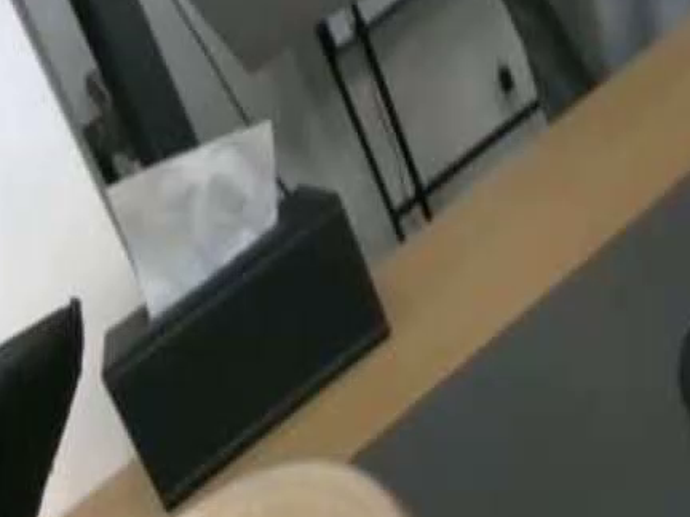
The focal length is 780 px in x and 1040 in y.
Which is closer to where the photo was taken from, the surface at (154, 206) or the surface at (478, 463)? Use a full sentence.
From the camera's viewpoint, the closer of the surface at (154, 206) and the surface at (478, 463) is the surface at (478, 463).
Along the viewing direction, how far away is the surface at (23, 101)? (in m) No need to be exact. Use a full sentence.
The camera sees the surface at (23, 101) at a depth of 0.66 m.
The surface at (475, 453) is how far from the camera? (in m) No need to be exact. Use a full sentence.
The camera sees the surface at (475, 453) at a depth of 0.40 m.
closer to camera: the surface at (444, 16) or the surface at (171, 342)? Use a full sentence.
In the comparison between the surface at (444, 16) and the surface at (171, 342), the closer to the camera is the surface at (171, 342).
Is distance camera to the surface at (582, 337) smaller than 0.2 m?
no
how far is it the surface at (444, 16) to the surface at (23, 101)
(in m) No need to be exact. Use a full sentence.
The distance of the surface at (444, 16) from the surface at (23, 101) is about 2.44 m.
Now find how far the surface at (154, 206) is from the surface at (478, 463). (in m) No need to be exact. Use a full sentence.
A straight line from the surface at (478, 463) to the surface at (154, 206) would be 0.30 m long.
